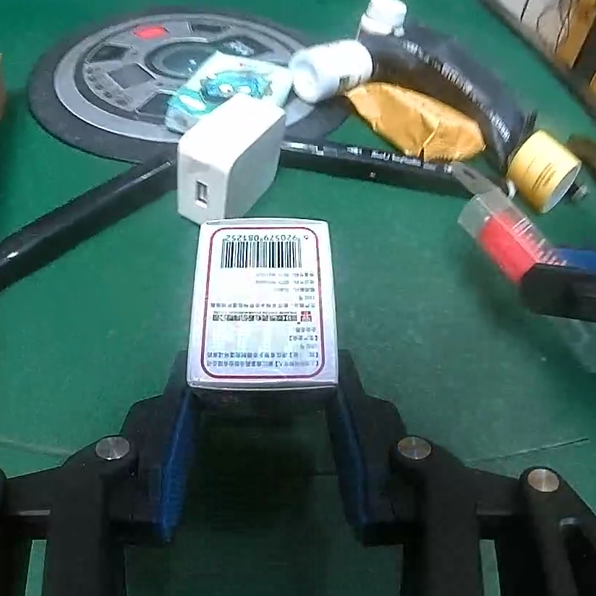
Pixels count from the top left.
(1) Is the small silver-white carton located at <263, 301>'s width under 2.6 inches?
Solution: Yes
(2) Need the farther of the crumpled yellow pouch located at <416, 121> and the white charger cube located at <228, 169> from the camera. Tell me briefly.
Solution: My answer is the crumpled yellow pouch.
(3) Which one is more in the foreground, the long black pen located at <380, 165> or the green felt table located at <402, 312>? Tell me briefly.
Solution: The green felt table.
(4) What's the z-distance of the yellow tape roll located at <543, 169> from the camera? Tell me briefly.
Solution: Roughly 8.4 inches.
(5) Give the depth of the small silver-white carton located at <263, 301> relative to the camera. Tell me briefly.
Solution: Somewhere near 4.0 inches.
